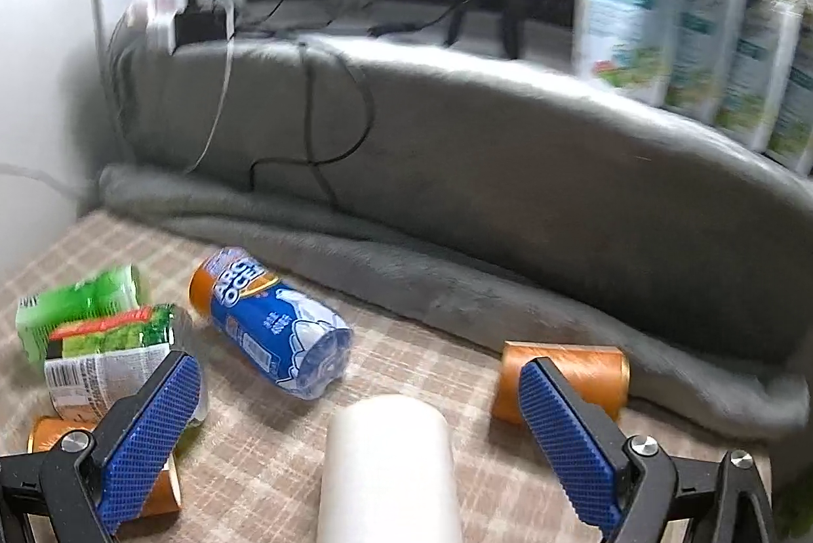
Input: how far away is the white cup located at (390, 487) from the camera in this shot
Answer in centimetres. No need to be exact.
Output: ~16 centimetres
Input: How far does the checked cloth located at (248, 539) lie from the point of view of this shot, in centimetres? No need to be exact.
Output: ~18 centimetres
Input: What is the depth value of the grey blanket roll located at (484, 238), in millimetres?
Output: ~315 millimetres
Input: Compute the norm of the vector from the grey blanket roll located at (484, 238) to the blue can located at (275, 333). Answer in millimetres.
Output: ~180 millimetres
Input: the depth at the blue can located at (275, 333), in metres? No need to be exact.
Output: ~0.24 metres
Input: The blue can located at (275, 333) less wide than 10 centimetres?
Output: Yes
